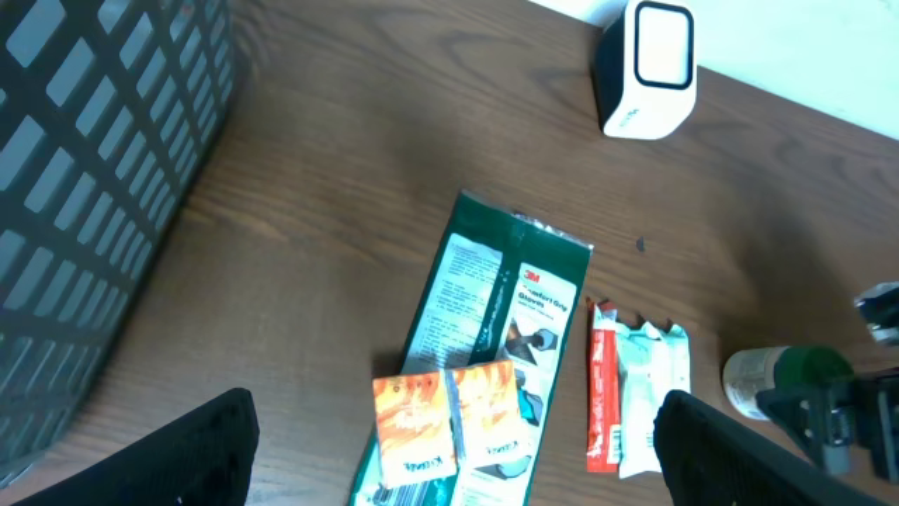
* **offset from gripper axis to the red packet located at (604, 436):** 13.2 cm to the right, 24.5 cm down.
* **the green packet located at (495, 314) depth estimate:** 40.2 cm.
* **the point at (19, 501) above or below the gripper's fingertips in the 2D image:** Below.
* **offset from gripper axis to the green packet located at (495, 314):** 3.6 cm to the right, 15.2 cm down.
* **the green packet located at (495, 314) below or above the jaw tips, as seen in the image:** Above.
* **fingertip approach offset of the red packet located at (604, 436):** 21.5 cm.
